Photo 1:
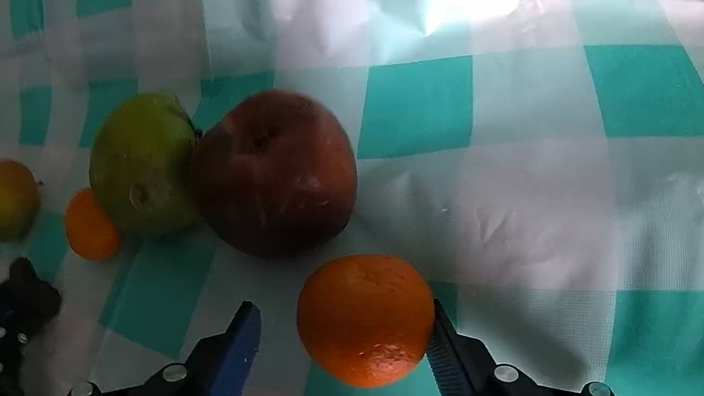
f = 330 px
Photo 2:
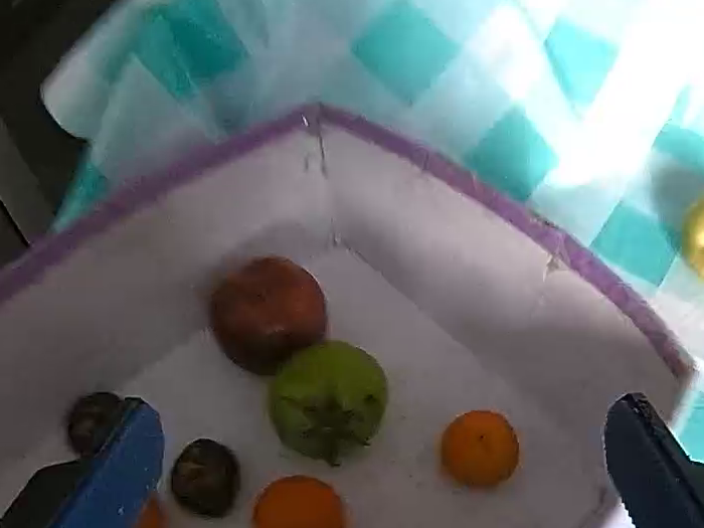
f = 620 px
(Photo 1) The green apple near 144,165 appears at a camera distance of 11.0 cm.
